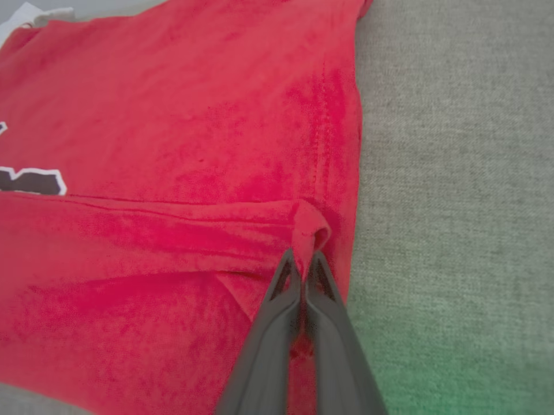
Input: the depth at the spot at pixel 18,343?
Output: Somewhere near 123 mm.
Input: What is the depth value of the spot at pixel 232,278?
Output: About 105 mm.
Input: In this picture, how far from the camera is the spot at pixel 412,350?
Output: Roughly 89 mm from the viewpoint.
Input: Which is more close to camera, the spot at pixel 141,63 or the spot at pixel 103,367?
Output: The spot at pixel 103,367 is closer to the camera.
Input: Tell me the distance between the spot at pixel 194,363 and the spot at pixel 103,367.
Output: Around 38 mm.
